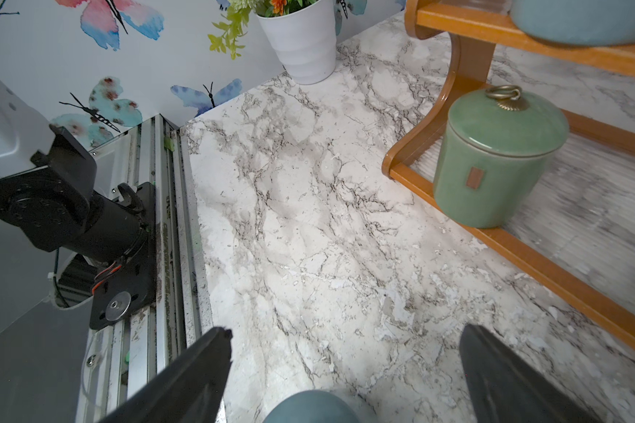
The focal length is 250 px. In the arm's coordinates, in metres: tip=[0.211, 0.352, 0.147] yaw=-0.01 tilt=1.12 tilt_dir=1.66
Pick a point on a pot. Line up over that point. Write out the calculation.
Pot: pixel (302, 41)
Where the gripper would land: (372, 373)
Gap right in the image ≈ -0.074 m
Gap up in the image ≈ 0.404 m
Image right, in the arm's axes = (cos(yaw), sin(yaw)) = (cos(-0.01), sin(-0.01)) = (1.000, -0.010)
Image up, in the arm's axes = (-sin(yaw), cos(yaw)) = (0.010, 1.000)
Move = gap right × image right + gap up × image up = -0.074 × (1.000, -0.010) + 0.404 × (0.010, 1.000) = (-0.070, 0.405) m
Target = tip + move = (0.211, 0.352) + (-0.070, 0.405) = (0.141, 0.757) m
Distance to move = √((-0.070)² + 0.405²) = 0.411 m
Already lined up (within 0.02 m)? 0.411 ≥ 0.02, so no
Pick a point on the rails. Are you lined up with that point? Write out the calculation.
Rails: pixel (169, 231)
Where the gripper would land: (372, 373)
Gap right in the image ≈ -0.273 m
Gap up in the image ≈ 0.155 m
Image right, in the arm's axes = (cos(yaw), sin(yaw)) = (cos(-0.01), sin(-0.01)) = (1.000, -0.010)
Image up, in the arm's axes = (-sin(yaw), cos(yaw)) = (0.010, 1.000)
Move = gap right × image right + gap up × image up = -0.273 × (1.000, -0.010) + 0.155 × (0.010, 1.000) = (-0.271, 0.158) m
Target = tip + move = (0.211, 0.352) + (-0.271, 0.158) = (-0.060, 0.510) m
Distance to move = √((-0.271)² + 0.158²) = 0.314 m
Lined up (within 0.02 m)? 0.314 ≥ 0.02, so no
